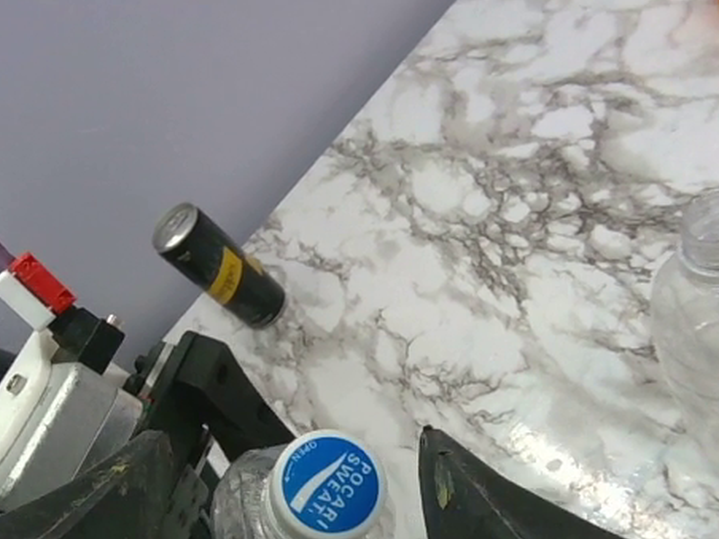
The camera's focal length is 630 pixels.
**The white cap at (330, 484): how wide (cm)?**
3

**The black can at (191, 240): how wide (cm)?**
5

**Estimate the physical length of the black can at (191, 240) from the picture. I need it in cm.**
15

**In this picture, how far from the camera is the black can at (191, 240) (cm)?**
56

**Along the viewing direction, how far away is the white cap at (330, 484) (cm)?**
16

